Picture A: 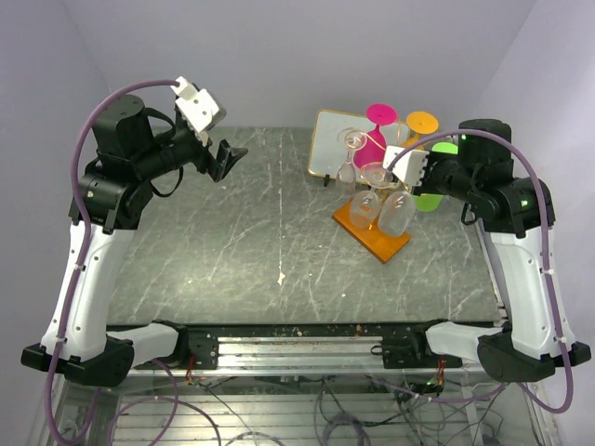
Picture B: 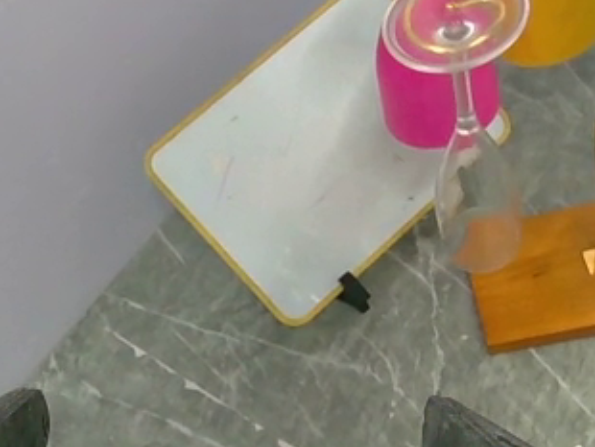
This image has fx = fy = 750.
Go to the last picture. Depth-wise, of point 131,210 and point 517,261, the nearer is point 517,261.
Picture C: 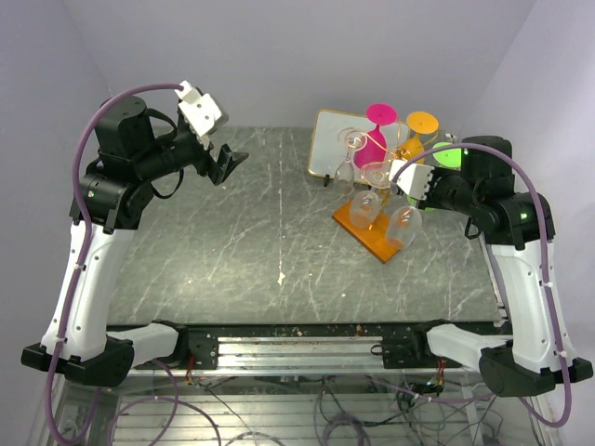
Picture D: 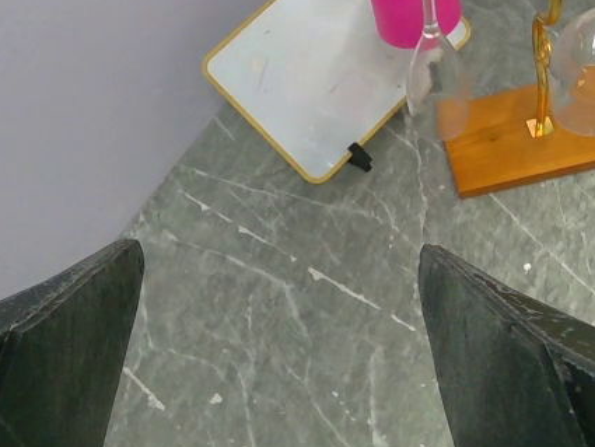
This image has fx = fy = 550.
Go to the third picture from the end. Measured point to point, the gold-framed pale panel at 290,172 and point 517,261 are 21.5 centimeters apart.
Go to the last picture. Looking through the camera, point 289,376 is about 60.3 centimeters away.
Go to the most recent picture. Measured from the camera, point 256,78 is 66.5 centimeters away.
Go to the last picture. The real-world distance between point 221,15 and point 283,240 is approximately 32.3 centimeters.
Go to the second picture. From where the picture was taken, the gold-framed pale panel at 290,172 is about 70.4 centimeters away.
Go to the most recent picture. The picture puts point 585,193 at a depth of 58.7 centimeters.
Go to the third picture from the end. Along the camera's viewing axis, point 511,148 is 76.8 centimeters out.
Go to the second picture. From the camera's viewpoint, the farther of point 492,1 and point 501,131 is point 501,131.
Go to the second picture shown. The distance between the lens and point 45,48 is 64.7 centimeters.
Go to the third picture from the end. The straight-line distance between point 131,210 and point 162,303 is 10.6 centimeters.
